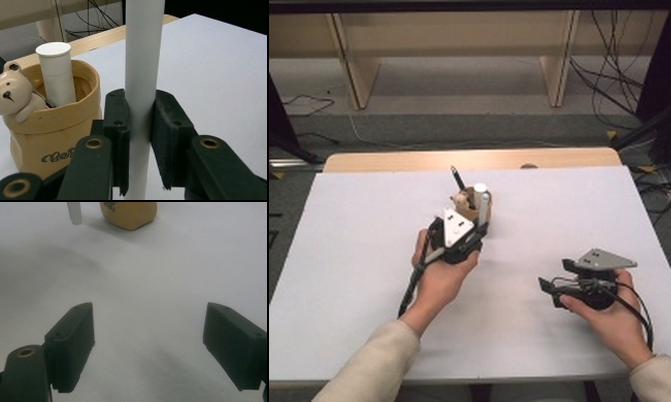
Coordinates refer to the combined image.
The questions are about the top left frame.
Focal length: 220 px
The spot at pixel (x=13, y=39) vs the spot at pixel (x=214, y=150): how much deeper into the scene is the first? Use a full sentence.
Depth-wise, the spot at pixel (x=13, y=39) exceeds the spot at pixel (x=214, y=150) by 204.9cm.
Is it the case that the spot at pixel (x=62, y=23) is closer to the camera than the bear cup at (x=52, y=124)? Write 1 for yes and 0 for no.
0
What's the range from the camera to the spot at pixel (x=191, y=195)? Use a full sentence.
From the lens, the spot at pixel (x=191, y=195) is about 7.8cm away.
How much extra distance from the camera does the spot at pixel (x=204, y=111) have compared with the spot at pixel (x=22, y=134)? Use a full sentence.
From the camera, the spot at pixel (x=204, y=111) is more distant than the spot at pixel (x=22, y=134) by 10.8cm.
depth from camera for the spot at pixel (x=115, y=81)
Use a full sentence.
The estimated depth of the spot at pixel (x=115, y=81) from the camera is 30.8cm.
